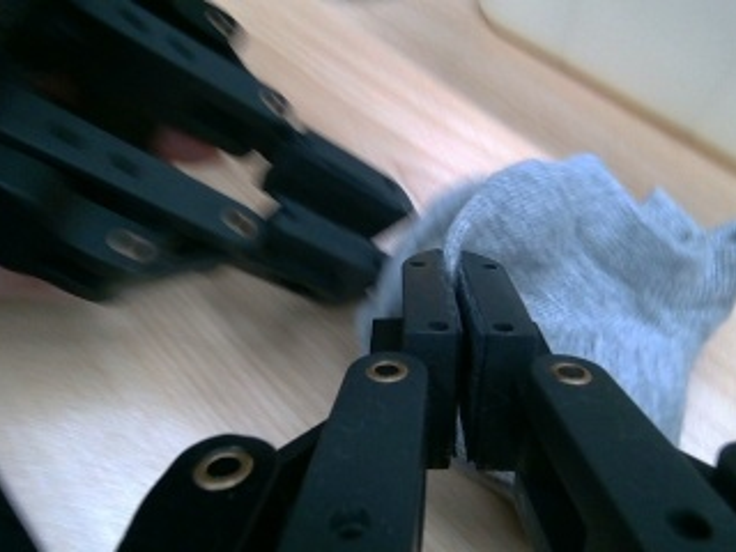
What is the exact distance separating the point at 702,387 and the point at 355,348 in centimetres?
9.5

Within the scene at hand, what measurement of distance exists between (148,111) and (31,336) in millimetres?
73

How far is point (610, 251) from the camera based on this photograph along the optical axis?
96mm

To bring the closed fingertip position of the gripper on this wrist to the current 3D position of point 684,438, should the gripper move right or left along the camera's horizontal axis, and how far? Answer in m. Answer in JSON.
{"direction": "right", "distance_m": 0.064}

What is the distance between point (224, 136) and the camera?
0.130 meters

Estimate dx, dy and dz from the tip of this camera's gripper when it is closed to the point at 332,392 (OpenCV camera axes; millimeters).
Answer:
(-27, 24, 22)

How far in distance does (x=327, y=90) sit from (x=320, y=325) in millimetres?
99

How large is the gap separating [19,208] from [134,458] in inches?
2.80

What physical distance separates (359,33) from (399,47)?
0.019 meters

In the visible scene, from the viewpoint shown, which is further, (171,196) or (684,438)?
(684,438)

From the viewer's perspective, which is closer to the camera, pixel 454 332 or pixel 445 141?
pixel 454 332

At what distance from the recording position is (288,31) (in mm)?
214

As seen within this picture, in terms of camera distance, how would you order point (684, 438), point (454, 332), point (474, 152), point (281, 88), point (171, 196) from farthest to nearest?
point (281, 88) → point (474, 152) → point (684, 438) → point (171, 196) → point (454, 332)

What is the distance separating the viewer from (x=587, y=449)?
5.2 cm

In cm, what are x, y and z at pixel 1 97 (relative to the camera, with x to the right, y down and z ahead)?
(-6.2, -3.0, 8.9)

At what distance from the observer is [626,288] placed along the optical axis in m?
0.098

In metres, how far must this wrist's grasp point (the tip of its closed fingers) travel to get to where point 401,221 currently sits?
0.035

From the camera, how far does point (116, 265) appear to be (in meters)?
0.091

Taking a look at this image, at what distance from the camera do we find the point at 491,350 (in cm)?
7.1

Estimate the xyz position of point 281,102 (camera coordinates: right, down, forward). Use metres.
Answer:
(-0.022, -0.044, 0.129)

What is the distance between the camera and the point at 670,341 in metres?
0.098

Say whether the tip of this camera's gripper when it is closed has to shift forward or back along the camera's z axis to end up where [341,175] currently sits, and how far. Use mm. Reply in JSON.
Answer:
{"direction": "forward", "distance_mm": 18}

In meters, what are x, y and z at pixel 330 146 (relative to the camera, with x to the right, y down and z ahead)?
(-0.010, -0.034, 0.133)

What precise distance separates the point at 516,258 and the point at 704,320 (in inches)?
1.90

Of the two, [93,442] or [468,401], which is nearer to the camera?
[468,401]

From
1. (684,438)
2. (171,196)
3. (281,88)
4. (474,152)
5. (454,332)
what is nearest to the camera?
(454,332)

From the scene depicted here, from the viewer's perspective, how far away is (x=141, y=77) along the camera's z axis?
11.5 cm
